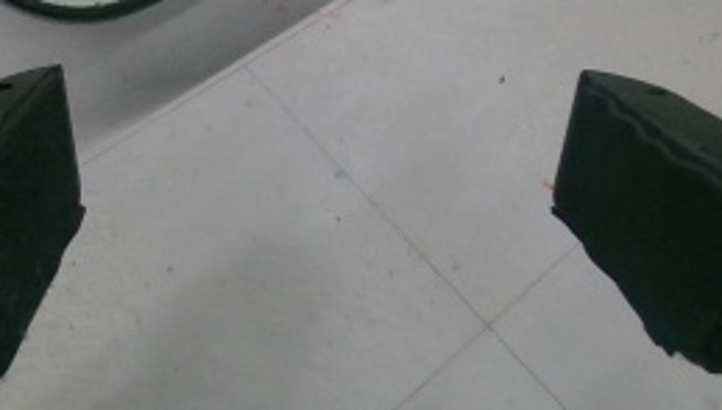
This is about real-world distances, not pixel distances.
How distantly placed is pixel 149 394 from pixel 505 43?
132 millimetres

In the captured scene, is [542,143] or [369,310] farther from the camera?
[542,143]

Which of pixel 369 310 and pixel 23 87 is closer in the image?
pixel 23 87

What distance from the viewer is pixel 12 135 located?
0.241ft

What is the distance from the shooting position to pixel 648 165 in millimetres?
84

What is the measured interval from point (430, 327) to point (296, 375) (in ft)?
0.10

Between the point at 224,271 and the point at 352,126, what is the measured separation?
0.167 feet

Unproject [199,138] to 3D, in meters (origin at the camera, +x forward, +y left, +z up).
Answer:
(0.152, 0.042, 0.017)

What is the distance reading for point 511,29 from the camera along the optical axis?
7.06 inches

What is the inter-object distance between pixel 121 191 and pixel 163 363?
0.144 feet

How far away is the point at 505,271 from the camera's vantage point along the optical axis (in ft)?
0.48

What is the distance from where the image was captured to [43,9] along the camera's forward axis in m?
0.12

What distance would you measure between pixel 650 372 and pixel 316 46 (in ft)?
0.37

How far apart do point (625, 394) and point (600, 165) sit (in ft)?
0.23

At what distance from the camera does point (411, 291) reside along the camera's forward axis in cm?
14.3

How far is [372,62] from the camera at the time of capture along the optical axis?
169mm

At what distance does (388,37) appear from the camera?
0.17 m

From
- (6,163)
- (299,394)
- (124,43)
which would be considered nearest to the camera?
(6,163)

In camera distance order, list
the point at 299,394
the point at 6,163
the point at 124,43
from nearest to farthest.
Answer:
the point at 6,163
the point at 299,394
the point at 124,43

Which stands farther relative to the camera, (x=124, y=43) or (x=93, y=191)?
(x=124, y=43)

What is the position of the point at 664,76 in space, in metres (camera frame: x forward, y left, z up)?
(0.178, -0.084, 0.036)

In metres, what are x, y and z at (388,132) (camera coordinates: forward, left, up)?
(0.160, -0.007, 0.019)

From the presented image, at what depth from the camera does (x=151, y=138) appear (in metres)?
0.15
